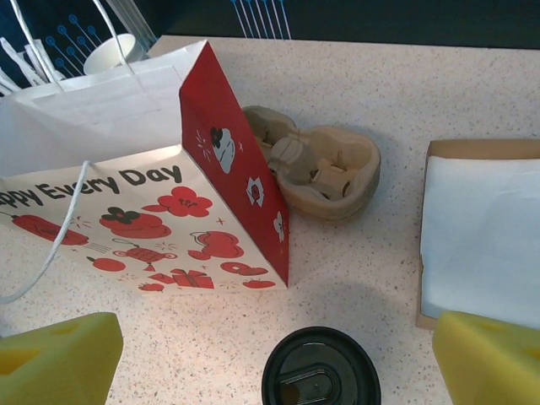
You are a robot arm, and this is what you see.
Q1. If I crop the image to keep only what lies right of the gripper, will the resting carrier @ [325, 164] still be in the crop?
A1. yes

Q2. With the least rotation, the arm should get the bag @ [170, 194] off the edge of the image. Should the camera yaw left or right?
A2. right

